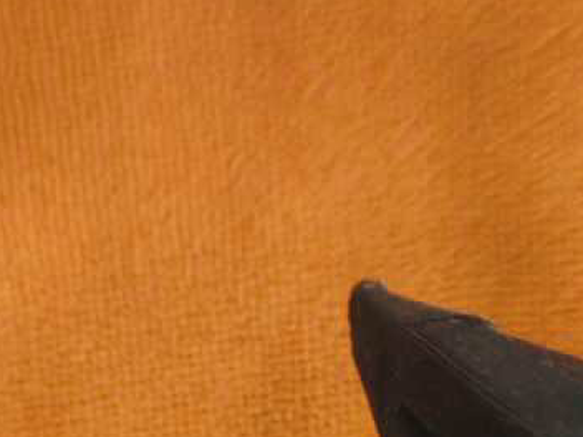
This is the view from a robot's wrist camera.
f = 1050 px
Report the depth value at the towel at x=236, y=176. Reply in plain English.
Roughly 19.9 centimetres.
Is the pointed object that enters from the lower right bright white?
No, the pointed object at the lower right is black or very dark grey.
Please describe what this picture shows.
The picture shows a close view of an orange, woven-looking fabric surface, with a dark, tapered tip, probably a gripper finger, extending in from the lower right corner.
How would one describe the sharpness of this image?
Soft and somewhat blurry.
